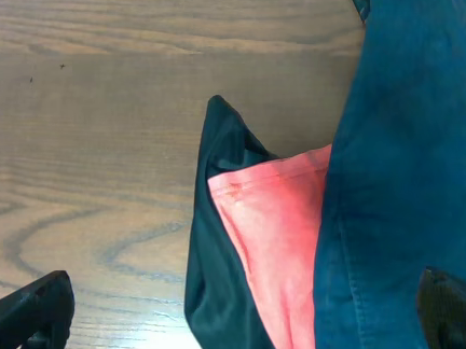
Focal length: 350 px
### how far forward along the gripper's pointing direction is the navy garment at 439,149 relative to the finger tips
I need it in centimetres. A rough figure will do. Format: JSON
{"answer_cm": 19}

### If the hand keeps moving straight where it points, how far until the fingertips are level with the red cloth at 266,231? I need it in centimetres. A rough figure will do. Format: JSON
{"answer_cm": 18}

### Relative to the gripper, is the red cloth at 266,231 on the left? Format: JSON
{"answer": false}

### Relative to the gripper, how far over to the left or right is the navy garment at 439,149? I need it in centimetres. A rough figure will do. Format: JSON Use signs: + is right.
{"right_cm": 16}

